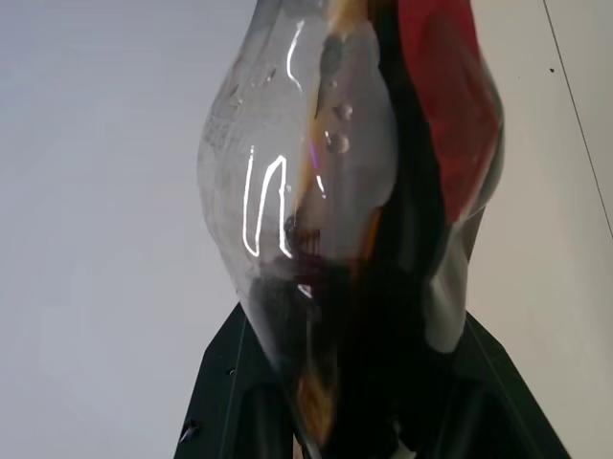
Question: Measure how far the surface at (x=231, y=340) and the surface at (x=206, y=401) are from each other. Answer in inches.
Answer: I get 0.5 in.

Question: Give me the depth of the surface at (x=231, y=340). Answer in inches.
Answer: About 2.8 in from the camera.

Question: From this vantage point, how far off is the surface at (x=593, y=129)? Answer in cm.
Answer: Maybe 23.1 cm.

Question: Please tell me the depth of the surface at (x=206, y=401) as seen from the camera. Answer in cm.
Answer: 6.1 cm or so.

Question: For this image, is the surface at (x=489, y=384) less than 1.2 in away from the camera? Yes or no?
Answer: No

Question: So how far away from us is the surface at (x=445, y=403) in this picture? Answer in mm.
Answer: About 68 mm.

